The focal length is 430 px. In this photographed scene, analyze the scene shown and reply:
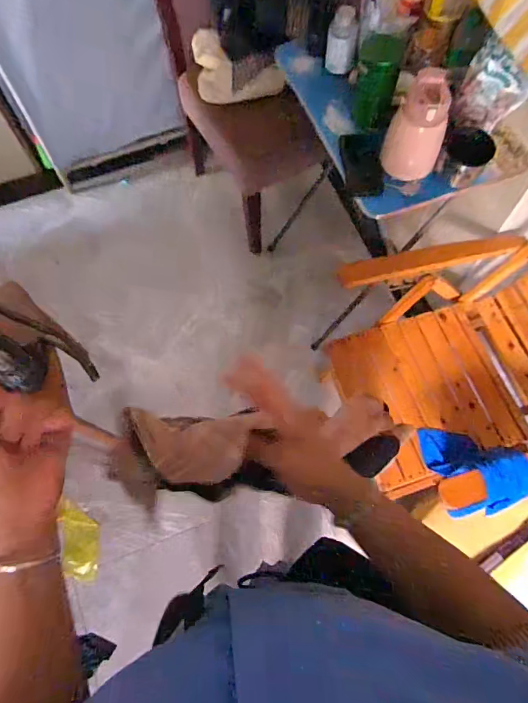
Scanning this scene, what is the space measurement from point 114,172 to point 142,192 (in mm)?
153

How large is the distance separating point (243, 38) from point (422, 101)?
81.0cm

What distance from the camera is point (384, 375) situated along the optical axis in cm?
125.1

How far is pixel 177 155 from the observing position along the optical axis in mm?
2019

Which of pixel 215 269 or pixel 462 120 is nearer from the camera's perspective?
pixel 462 120

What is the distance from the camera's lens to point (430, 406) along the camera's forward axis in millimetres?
1189

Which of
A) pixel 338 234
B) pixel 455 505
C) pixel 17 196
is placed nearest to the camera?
pixel 455 505

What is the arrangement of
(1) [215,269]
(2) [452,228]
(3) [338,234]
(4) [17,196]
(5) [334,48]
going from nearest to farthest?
(5) [334,48]
(2) [452,228]
(3) [338,234]
(1) [215,269]
(4) [17,196]

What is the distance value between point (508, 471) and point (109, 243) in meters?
1.919

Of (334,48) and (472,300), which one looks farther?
(472,300)

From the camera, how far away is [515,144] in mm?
1053

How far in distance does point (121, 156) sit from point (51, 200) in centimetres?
41.3

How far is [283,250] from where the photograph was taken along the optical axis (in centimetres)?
173.7

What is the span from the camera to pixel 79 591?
1.338 meters

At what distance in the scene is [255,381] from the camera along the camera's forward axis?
179.4 cm

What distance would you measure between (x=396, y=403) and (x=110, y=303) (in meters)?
1.475

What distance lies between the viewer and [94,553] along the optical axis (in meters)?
1.378

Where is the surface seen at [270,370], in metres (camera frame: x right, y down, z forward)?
(0.026, 0.084, 1.771)

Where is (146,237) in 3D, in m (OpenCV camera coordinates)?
(-0.585, -0.558, 2.199)

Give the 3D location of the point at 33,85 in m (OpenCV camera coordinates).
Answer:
(-0.769, -0.882, 1.510)

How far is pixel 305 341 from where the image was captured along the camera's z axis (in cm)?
169.7

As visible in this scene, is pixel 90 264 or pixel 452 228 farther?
pixel 90 264

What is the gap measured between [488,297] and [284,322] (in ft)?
2.389
